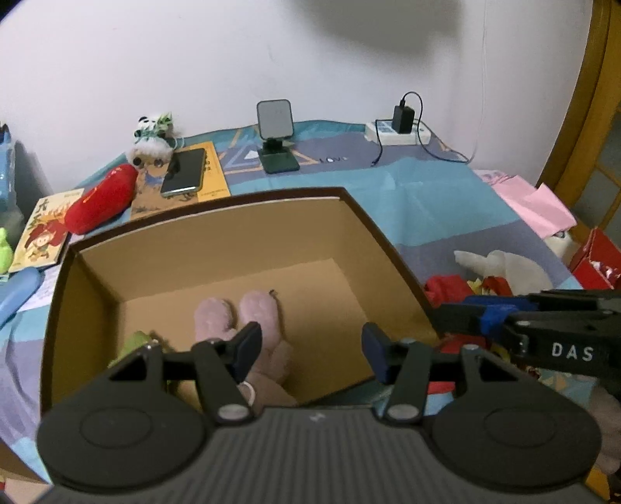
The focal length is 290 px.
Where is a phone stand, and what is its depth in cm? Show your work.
Location: (276, 158)
Edge pixels: (259, 157), (292, 153)
Size in pixels = √((292 - 259)² + (157 - 153)²) = 33 px
Real size ≈ 6.8 cm
Depth = focal length · real size / size in pixels = 290 · 6.8 / 33 = 59.8 cm
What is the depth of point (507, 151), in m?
0.91
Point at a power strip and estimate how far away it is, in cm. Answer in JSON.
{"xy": [389, 137], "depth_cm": 62.0}
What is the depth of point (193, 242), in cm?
28.9
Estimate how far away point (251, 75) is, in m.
0.50
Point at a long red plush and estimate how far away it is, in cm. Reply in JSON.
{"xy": [108, 198], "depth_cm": 38.5}
